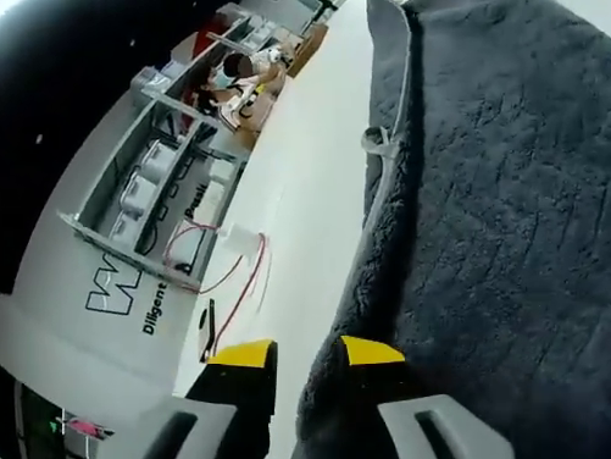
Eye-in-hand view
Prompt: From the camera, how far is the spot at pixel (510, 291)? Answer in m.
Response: 0.082

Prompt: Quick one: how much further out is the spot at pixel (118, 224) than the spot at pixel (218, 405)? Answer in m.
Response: 1.674

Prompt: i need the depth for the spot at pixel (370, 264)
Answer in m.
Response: 0.147

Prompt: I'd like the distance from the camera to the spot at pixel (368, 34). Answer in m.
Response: 0.418

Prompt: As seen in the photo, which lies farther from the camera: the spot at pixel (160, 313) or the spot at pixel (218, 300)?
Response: spot at pixel (160, 313)

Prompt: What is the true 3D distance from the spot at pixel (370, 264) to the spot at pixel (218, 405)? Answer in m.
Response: 0.113

